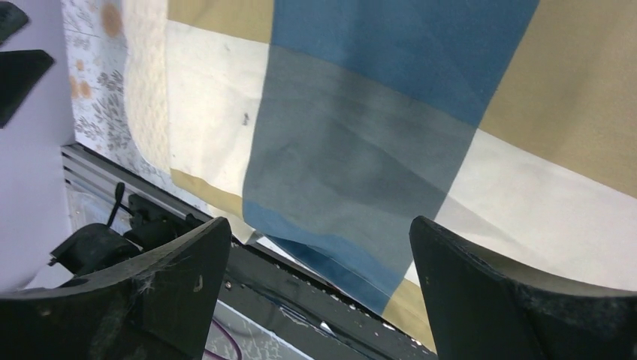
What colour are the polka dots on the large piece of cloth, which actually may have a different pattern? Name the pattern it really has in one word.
Checked
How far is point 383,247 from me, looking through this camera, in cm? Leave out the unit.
25.9
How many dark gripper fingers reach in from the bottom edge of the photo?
Two dark gripper fingers reach in from the bottom edge.
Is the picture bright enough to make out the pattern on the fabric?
Yes, the lighting is bright enough to see the fabric's pattern clearly.
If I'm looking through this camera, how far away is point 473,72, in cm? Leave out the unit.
18.5
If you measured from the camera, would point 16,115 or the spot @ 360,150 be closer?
spot @ 360,150
